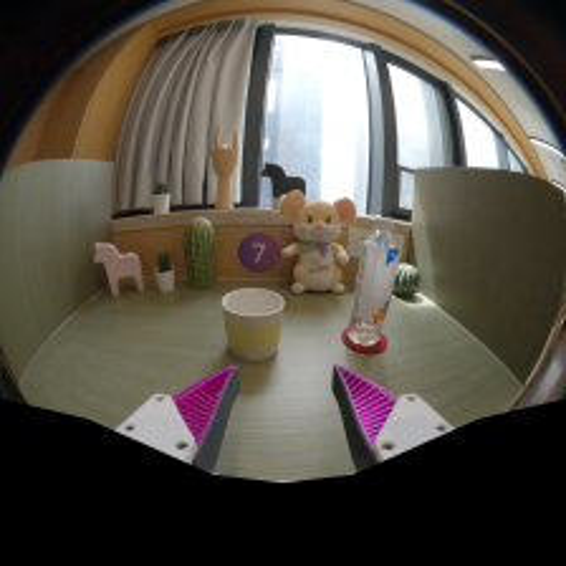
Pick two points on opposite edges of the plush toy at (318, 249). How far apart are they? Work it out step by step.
True size ≈ 21.7 cm
Edge pixels: (318, 203), (318, 289)
Apparent size = 289 − 203 = 86 px
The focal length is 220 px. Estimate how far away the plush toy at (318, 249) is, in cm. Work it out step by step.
Distance = focal length × true size / apparent size = 220 × 21.7 / 86 = 55.5 cm
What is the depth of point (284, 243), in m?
0.623
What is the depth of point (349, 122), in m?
1.046
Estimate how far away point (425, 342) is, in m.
0.362
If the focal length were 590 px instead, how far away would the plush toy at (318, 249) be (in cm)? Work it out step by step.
Distance = focal length × true size / apparent size = 590 × 21.7 / 86 = 148.9 cm
